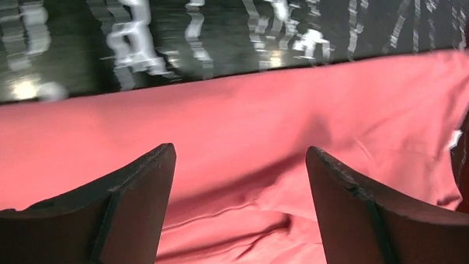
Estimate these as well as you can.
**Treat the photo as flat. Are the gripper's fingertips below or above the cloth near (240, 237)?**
above

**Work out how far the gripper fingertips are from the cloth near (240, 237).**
12.9 cm

